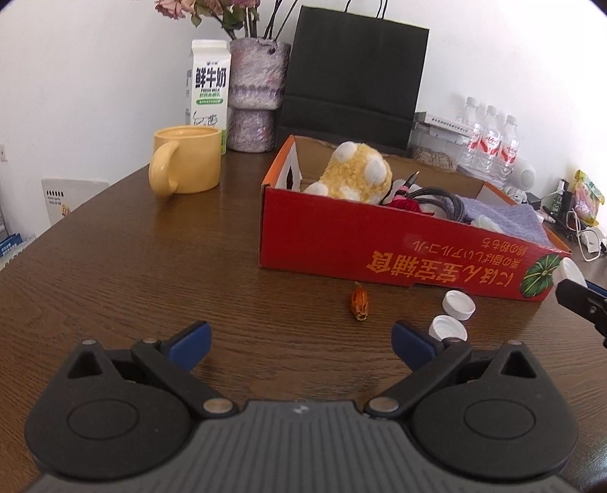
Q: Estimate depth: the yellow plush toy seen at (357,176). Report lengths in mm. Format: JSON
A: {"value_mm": 232}
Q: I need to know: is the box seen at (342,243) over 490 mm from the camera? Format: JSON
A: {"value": false}
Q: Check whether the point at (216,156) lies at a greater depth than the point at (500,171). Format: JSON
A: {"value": false}
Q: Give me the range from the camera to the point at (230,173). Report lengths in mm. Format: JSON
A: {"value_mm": 429}
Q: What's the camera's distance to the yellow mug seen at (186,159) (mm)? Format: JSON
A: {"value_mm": 318}
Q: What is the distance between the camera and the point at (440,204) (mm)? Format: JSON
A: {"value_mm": 268}
